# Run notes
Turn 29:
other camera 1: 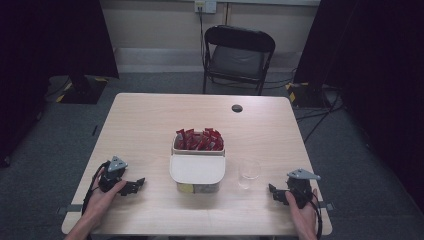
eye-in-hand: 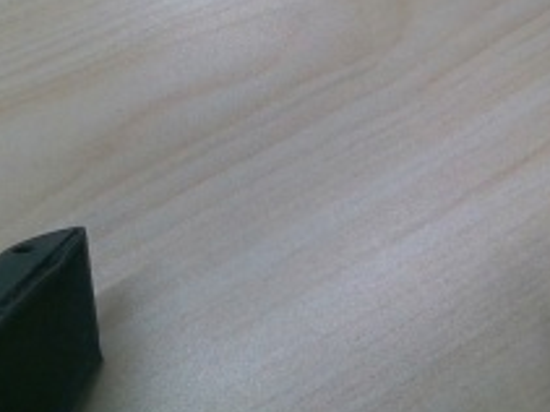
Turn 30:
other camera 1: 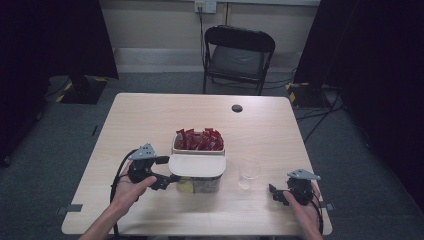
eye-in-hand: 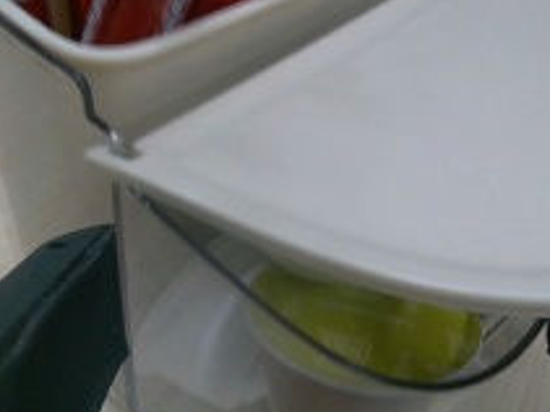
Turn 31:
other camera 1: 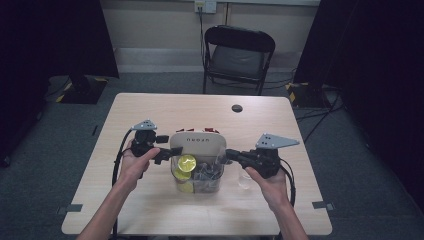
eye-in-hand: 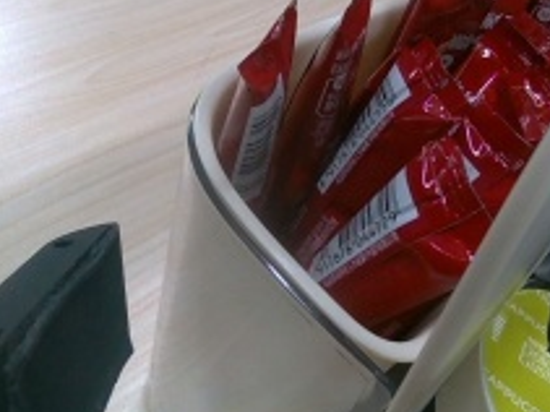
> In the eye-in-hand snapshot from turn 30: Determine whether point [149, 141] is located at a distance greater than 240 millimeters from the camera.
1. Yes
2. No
2.
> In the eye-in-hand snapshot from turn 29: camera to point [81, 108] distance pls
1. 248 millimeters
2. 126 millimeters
2.
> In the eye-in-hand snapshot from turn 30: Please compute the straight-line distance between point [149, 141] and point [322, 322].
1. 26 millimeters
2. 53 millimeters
2.
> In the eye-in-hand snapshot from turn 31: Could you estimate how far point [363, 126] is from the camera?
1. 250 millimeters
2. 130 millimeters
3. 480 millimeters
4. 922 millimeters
2.
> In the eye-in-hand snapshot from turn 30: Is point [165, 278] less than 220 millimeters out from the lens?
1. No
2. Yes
2.
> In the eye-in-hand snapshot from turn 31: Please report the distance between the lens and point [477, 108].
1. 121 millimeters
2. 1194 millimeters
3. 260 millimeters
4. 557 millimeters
1.
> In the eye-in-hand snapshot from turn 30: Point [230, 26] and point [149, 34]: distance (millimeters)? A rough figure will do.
16 millimeters
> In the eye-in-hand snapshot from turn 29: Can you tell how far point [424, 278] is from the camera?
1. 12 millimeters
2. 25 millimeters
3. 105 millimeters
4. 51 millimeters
3.
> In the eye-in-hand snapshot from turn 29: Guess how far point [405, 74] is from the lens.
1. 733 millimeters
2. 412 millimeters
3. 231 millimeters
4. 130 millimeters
4.
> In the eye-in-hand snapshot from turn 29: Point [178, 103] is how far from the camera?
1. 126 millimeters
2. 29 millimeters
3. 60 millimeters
1.
